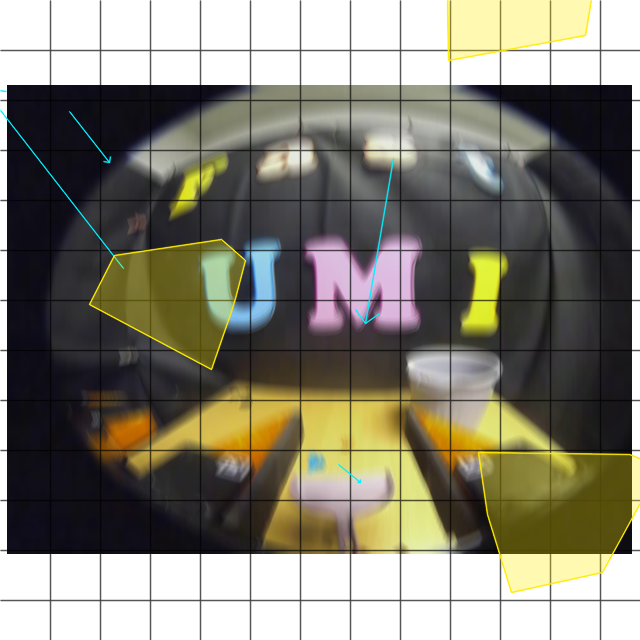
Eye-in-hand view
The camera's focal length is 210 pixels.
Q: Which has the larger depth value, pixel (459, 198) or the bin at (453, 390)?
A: pixel (459, 198)
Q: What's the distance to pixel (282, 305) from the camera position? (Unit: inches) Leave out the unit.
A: 26.8
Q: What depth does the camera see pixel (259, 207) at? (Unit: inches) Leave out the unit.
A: 24.9
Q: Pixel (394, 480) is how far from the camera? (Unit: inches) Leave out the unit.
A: 11.4
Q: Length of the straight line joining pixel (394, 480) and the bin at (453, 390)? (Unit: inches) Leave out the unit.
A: 10.2
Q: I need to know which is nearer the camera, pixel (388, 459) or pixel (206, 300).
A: pixel (388, 459)
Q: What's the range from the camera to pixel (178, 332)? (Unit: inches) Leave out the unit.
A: 29.4
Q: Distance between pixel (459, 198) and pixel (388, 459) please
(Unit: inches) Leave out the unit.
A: 38.1
